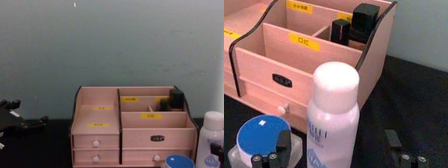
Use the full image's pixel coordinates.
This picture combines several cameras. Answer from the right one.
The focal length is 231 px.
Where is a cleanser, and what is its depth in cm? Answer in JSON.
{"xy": [331, 123], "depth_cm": 17.4}
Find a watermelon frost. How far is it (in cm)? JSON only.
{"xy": [261, 142], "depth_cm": 22.6}
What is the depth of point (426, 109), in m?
0.349
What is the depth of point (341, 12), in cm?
33.5
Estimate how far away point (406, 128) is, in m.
0.315
